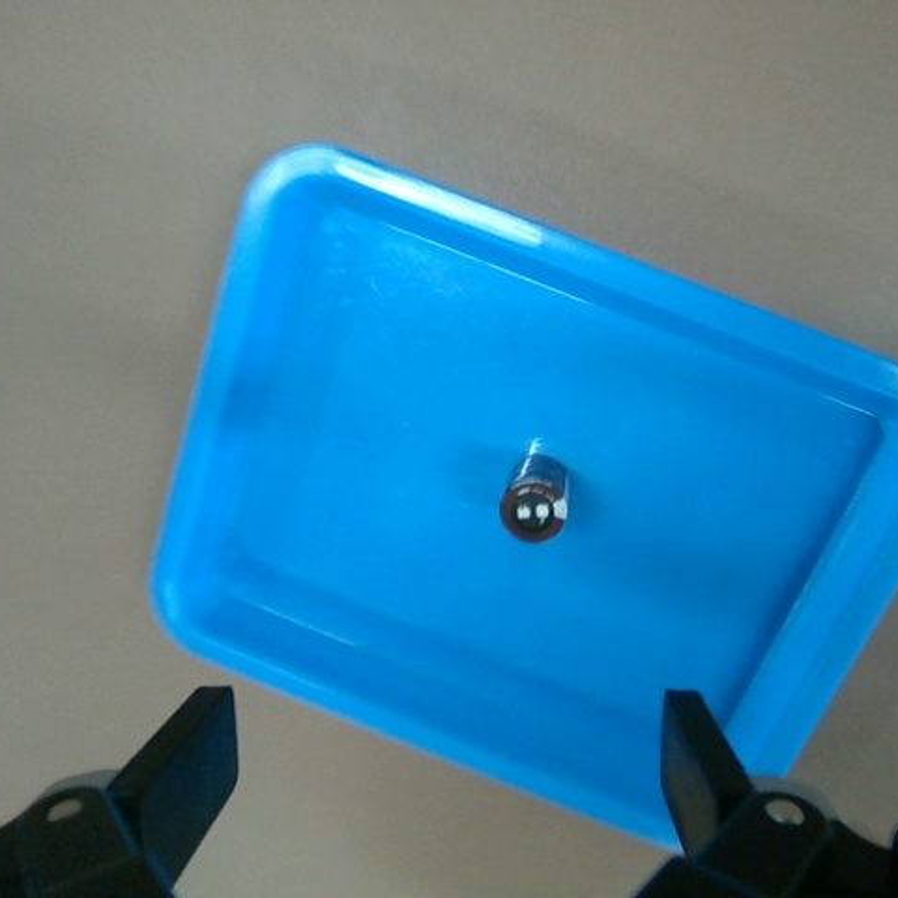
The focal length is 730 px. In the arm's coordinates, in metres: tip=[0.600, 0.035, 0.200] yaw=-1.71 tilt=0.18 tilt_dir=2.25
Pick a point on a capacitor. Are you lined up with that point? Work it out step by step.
Capacitor: at (535, 504)
Spot straight below the gripper: (514, 519)
Gap right in the image ≈ 0.010 m
Gap up in the image ≈ 0.007 m
Image right, in the arm's axes = (cos(yaw), sin(yaw)) = (cos(-1.71), sin(-1.71)) = (-0.139, -0.990)
Image up, in the arm's axes = (-sin(yaw), cos(yaw)) = (0.990, -0.139)
Move = gap right * image right + gap up * image up = 0.010 * (-0.139, -0.990) + 0.007 * (0.990, -0.139) = (0.006, -0.011) m
Goal = tip + move = (0.600, 0.035) + (0.006, -0.011) = (0.606, 0.024) m
Distance to move = sqrt(0.006^2 + (-0.011)^2) = 0.013 m
Lined up (within 0.02 m)? 0.013 < 0.02, so yes
